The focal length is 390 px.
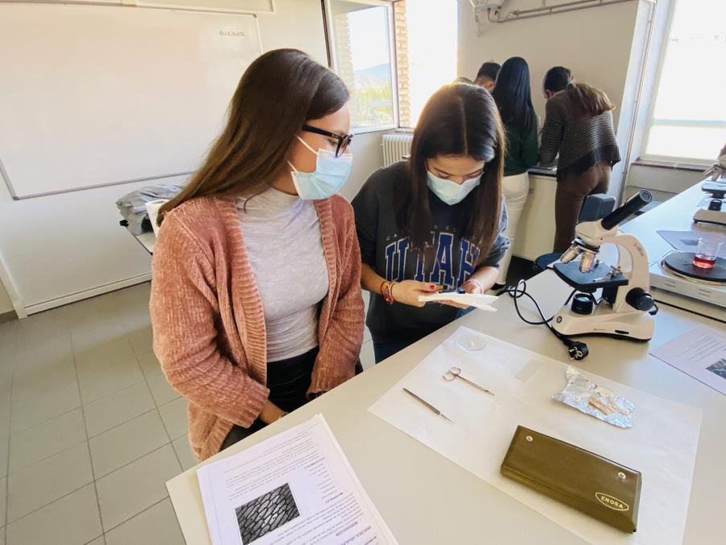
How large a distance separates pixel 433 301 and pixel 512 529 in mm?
594

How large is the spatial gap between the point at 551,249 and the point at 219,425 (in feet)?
8.86

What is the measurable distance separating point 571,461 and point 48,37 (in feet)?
11.8

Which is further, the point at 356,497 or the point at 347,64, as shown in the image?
the point at 347,64

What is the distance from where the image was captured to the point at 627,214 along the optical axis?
0.74 metres

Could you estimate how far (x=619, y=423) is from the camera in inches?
26.9

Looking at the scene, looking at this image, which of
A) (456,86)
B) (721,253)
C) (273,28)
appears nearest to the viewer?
(456,86)

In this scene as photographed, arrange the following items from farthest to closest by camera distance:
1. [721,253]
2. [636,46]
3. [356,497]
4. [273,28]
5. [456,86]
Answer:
[273,28]
[636,46]
[721,253]
[456,86]
[356,497]

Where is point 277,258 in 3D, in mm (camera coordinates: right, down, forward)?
(-199, -33, 978)

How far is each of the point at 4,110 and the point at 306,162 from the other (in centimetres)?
285

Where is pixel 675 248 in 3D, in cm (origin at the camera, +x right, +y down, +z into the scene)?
(122, -9, 140)

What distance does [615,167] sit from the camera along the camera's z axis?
2851 millimetres

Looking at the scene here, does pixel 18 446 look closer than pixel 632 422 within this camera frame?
No

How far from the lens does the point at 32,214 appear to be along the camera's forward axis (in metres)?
2.96

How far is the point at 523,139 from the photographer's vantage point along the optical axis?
2.51m

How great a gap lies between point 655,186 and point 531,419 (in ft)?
10.2

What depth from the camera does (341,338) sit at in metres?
1.10

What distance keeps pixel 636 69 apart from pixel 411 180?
2.55m

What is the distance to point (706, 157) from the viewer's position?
8.70 feet

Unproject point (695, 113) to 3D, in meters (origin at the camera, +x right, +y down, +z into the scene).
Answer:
(2.50, -1.19, 2.67)

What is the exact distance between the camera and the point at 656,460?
61 cm

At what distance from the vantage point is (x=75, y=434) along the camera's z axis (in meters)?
1.97

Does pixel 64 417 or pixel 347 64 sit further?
pixel 347 64
